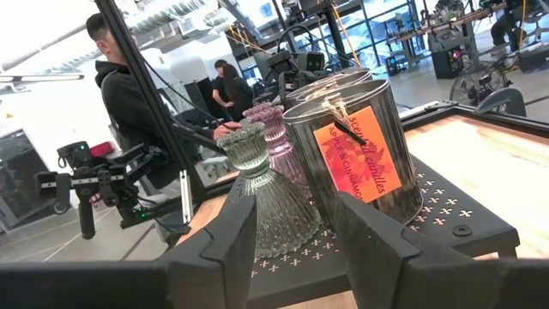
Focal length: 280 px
Question: Please compute the straight-line distance between the surface at (82,103) and the surface at (245,287).
Answer: 5.45 m

Question: What depth would a depth sensor at the camera report for the surface at (525,28)?
Answer: 3.90 m

Question: checking depth order, the surface at (390,268) or the surface at (526,21) nearer the camera?
Answer: the surface at (390,268)

Question: The surface at (226,274) to the surface at (390,268), how far?
Answer: 0.04 m

Question: Depth of the surface at (27,210) minus depth of the surface at (226,274)?
Answer: 4.65 m

Question: the surface at (245,287) further from lens than the surface at (82,103)
Answer yes or no.
Answer: no

Question: In three-dimensional space, how far apart are the surface at (525,28) and the surface at (27,210)?
Answer: 8.29 m

